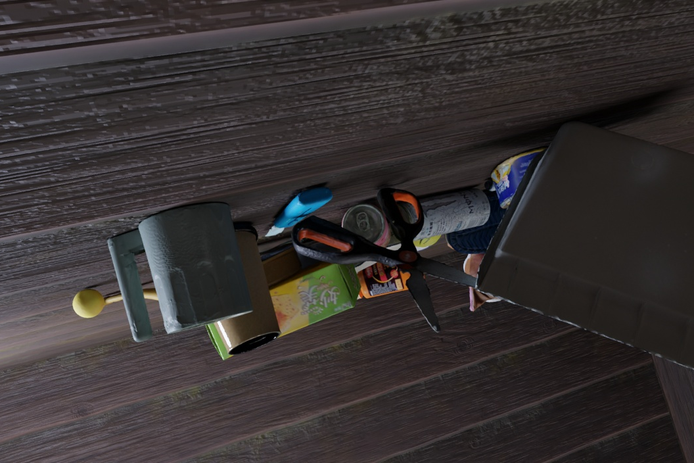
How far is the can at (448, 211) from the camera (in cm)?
88.5
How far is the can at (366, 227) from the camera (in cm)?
82.4
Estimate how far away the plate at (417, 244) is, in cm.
107.0
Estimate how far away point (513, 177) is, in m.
0.768
